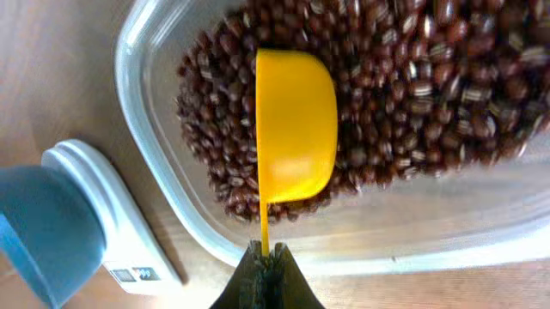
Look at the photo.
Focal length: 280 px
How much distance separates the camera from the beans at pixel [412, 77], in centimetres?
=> 9.0 cm.
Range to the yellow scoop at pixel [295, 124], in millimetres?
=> 94 mm.
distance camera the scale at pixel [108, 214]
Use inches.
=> 11.8 in.
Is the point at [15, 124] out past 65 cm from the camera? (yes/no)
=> No.
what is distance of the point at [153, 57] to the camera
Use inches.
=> 4.7 in.
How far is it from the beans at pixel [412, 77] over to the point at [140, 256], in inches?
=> 13.2 in.
